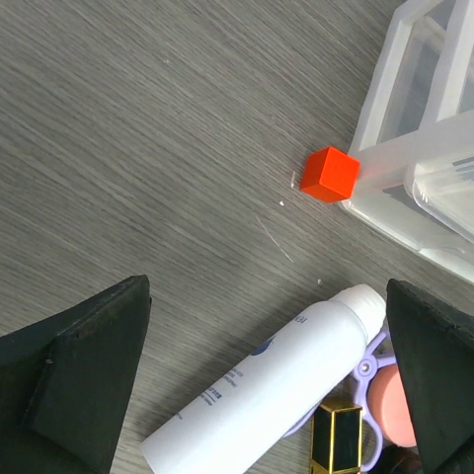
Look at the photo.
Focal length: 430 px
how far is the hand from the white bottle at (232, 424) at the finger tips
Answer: 8.9 cm.
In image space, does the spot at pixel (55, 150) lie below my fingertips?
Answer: No.
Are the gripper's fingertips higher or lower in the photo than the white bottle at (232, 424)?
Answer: Higher.
